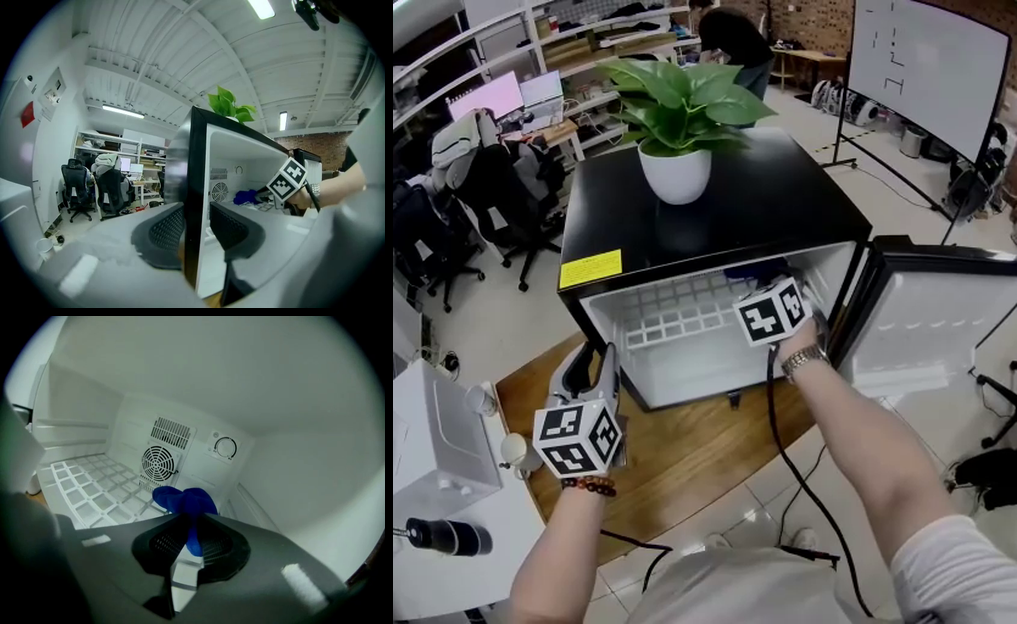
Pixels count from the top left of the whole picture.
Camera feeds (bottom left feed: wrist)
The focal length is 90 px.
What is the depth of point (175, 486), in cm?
20.4
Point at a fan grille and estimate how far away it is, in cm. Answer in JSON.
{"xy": [159, 463], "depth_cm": 18.9}
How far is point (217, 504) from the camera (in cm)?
19.8
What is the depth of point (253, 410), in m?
0.081
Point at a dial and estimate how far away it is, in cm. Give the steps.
Location: (224, 447)
Opposite edges: (215, 441), (236, 452)
Apparent size = √((236 - 215)² + (452 - 441)²) = 24 px
True size ≈ 4.7 cm
Depth = focal length × true size / apparent size = 90 × 4.7 / 24 = 17.6 cm
